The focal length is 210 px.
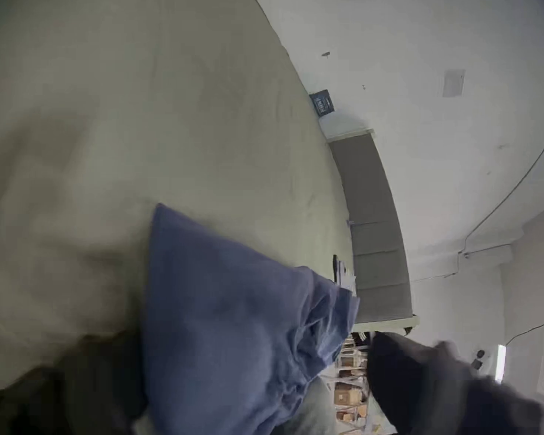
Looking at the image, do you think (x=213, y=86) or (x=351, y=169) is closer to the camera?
(x=213, y=86)

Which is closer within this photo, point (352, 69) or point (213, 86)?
point (213, 86)

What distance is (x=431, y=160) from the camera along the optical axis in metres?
1.509

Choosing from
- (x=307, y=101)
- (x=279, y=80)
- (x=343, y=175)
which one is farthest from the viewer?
(x=343, y=175)

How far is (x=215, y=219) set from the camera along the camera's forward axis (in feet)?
0.468

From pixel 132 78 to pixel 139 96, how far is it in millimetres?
13

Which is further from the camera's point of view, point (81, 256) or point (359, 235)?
point (359, 235)

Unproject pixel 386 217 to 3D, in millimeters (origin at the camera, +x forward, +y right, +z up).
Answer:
(991, 592, 11)

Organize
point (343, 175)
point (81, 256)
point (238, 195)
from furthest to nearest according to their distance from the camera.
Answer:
1. point (343, 175)
2. point (238, 195)
3. point (81, 256)

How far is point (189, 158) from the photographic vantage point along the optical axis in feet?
0.418

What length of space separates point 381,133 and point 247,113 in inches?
57.98

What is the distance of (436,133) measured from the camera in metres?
1.235

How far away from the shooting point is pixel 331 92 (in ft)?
3.540

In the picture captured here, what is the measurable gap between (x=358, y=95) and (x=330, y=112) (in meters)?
0.212

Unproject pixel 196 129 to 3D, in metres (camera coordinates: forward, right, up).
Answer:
(0.137, -0.053, 0.064)

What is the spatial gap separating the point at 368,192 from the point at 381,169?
0.591 feet

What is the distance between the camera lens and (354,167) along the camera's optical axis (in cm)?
117.3

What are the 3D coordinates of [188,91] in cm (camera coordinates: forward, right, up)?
(13.1, -6.1, 9.5)

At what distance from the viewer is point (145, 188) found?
3.68 inches

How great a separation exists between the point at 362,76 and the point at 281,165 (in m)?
1.101

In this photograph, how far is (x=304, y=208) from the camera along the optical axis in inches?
14.95

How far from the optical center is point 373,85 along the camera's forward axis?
3.271 ft

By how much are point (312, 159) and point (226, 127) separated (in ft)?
1.415
